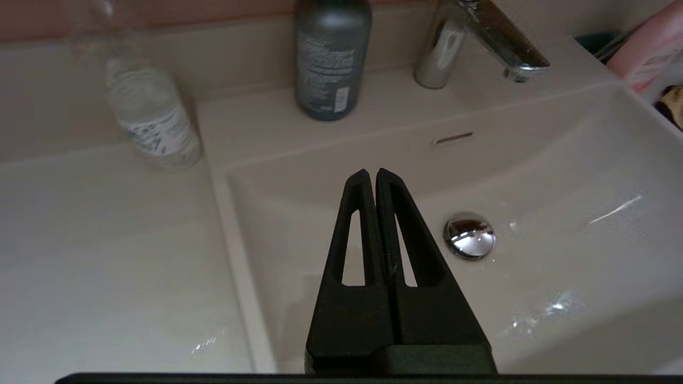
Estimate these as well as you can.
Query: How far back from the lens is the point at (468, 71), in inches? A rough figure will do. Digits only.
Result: 19
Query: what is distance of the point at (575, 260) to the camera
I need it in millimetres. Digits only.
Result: 457
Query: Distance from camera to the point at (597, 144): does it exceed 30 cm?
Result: Yes
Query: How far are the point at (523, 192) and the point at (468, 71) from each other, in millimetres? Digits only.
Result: 199
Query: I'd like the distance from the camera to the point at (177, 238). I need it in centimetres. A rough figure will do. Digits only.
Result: 38
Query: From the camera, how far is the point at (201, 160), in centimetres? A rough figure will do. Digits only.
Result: 45
